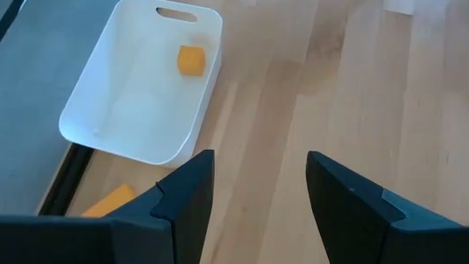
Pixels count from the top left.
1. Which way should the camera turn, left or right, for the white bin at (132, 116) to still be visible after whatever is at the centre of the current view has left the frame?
left
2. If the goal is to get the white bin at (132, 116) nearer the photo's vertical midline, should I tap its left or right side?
left
